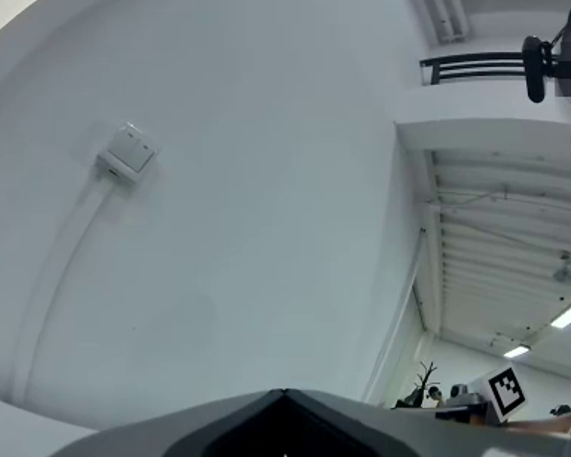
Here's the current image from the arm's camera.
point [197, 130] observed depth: 18 inches
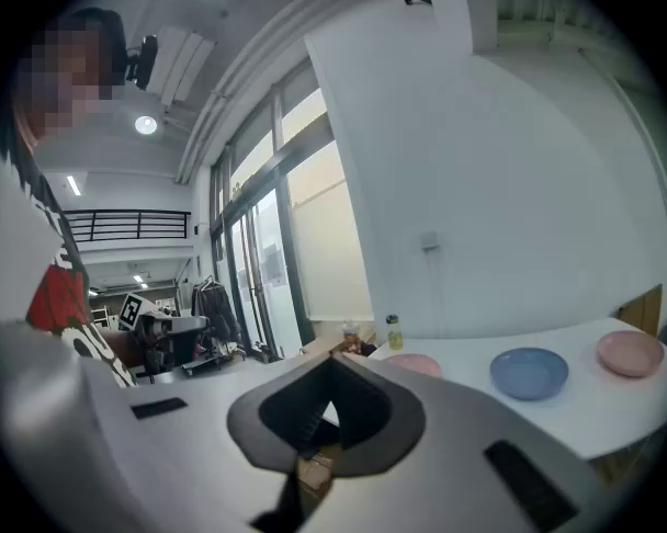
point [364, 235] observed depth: 36 inches
